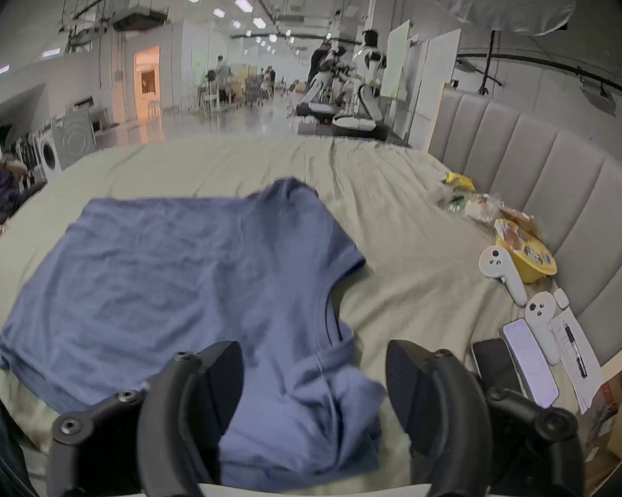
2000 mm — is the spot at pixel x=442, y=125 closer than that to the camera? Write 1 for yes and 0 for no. 1
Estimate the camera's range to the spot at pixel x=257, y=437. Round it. 15 cm
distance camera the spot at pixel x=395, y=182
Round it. 59 cm
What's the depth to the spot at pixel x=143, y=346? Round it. 20 cm
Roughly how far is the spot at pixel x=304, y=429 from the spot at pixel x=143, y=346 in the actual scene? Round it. 20 cm
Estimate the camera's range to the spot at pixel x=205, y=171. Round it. 55 cm
